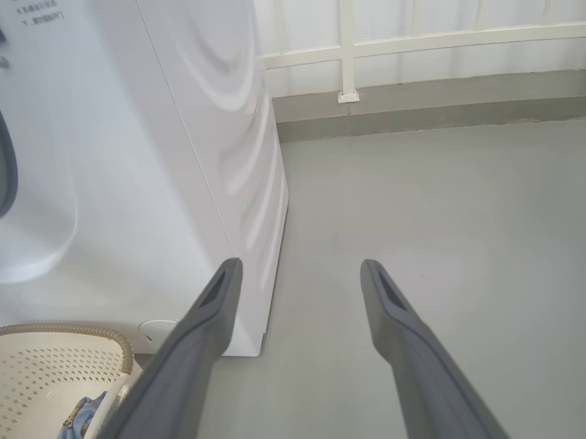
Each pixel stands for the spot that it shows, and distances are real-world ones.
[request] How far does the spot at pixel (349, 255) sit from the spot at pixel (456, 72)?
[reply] The actual distance between the spot at pixel (456, 72) and the spot at pixel (349, 255) is close to 96.2cm.
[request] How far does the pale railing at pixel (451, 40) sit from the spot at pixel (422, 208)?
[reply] The actual distance between the spot at pixel (422, 208) and the pale railing at pixel (451, 40) is close to 61.8cm.
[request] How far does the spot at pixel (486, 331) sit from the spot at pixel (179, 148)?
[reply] The actual distance between the spot at pixel (179, 148) and the spot at pixel (486, 331) is close to 50.2cm.
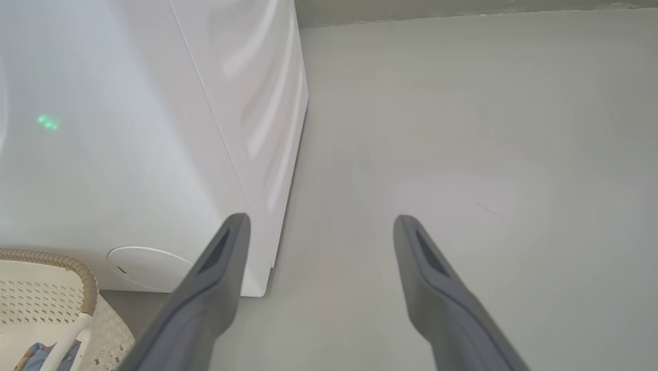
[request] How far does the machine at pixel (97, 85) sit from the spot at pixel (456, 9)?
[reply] The actual distance between the spot at pixel (456, 9) and the machine at pixel (97, 85) is close to 93.1cm.
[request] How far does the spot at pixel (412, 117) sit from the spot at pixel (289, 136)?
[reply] The actual distance between the spot at pixel (289, 136) and the spot at pixel (412, 117) is close to 24.9cm.
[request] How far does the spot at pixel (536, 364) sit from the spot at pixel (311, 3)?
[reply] The actual distance between the spot at pixel (311, 3) and the spot at pixel (536, 364) is close to 92.2cm.
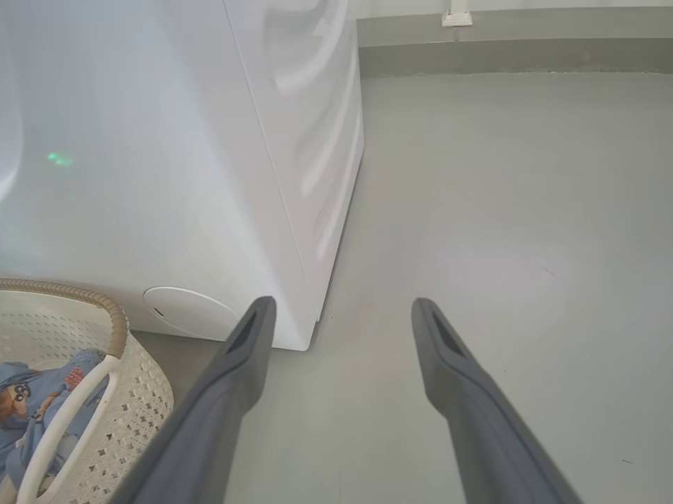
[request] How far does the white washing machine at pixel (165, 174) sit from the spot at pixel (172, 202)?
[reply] The actual distance between the spot at pixel (172, 202) and the white washing machine at pixel (165, 174) is close to 2.4cm.
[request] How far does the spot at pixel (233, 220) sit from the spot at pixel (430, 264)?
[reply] The actual distance between the spot at pixel (430, 264) and the spot at pixel (233, 220) is close to 31.8cm.
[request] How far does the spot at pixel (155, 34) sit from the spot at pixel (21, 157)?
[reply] The actual distance between the spot at pixel (21, 157) and the spot at pixel (155, 34) is close to 15.3cm.
